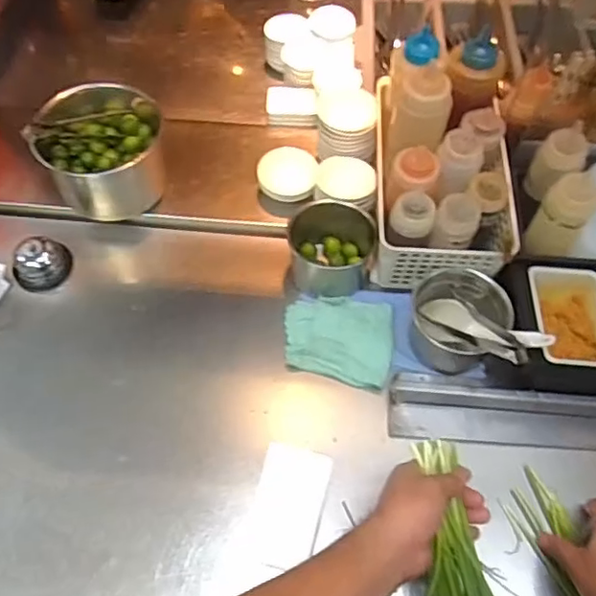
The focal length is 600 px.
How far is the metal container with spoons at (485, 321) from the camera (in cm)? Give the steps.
Opposite edges: (410, 337), (555, 338)
Real size ≈ 17.7 cm
Size in the image = √((555 − 410)² + (338 − 337)²) = 145 px
Distance from the camera = focal length × real size ÷ size in the image = 600 × 17.7 ÷ 145 = 73.2 cm
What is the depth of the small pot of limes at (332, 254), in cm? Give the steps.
Opposite edges: (332, 199), (332, 297)
Real size ≈ 13.2 cm
Size in the image = 297 − 199 = 98 px
Distance from the camera = focal length × real size ÷ size in the image = 600 × 13.2 ÷ 98 = 80.8 cm
